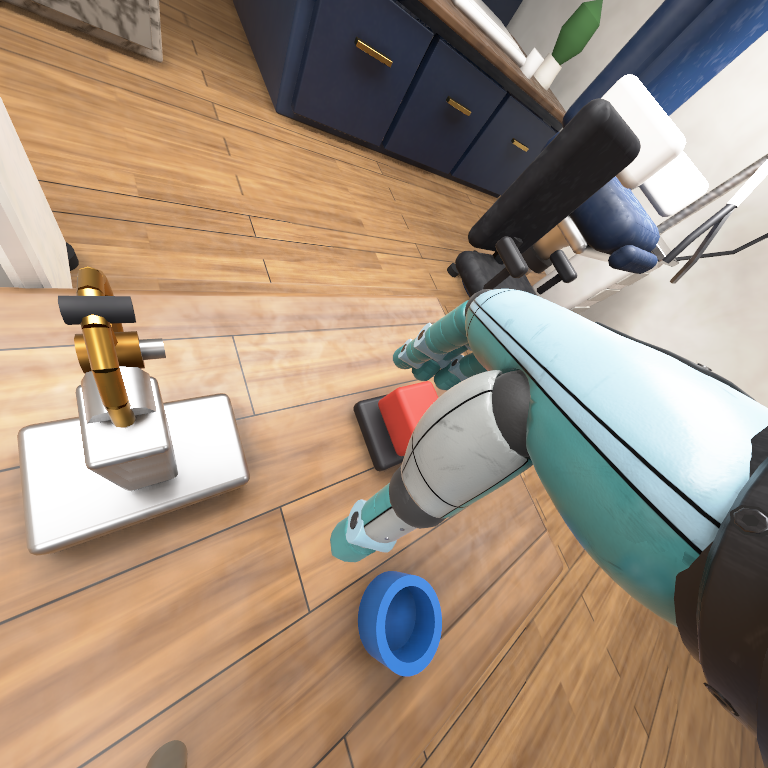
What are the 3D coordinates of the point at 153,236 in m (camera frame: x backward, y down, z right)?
(-1.217, -0.616, -0.962)

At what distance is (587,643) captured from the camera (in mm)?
1562

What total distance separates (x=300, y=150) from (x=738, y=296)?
3.530 m

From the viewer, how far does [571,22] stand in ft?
7.841

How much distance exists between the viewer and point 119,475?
0.217 metres

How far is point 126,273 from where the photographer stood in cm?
110.9

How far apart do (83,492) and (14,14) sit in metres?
2.414

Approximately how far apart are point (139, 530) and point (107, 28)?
239.3 centimetres

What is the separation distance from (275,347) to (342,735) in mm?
495

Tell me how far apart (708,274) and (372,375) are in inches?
135.87

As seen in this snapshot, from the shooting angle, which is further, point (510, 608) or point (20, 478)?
point (510, 608)

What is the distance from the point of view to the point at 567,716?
1.334 m

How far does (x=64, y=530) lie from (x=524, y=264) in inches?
51.47

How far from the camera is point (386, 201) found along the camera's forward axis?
7.383 feet

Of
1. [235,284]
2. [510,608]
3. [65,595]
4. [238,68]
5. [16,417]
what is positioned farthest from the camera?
[238,68]

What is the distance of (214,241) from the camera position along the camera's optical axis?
4.443 feet

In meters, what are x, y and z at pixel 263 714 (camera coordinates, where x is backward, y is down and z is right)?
(-0.304, 0.345, -0.126)

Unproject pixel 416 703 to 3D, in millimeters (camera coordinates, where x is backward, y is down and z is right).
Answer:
(-379, 415, 42)

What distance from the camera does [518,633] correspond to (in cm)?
137.1

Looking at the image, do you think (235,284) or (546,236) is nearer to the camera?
(235,284)

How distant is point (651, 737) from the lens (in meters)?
1.536

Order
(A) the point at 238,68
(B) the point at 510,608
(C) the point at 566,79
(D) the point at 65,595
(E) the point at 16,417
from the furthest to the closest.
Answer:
1. (C) the point at 566,79
2. (A) the point at 238,68
3. (B) the point at 510,608
4. (E) the point at 16,417
5. (D) the point at 65,595

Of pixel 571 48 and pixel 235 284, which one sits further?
pixel 571 48
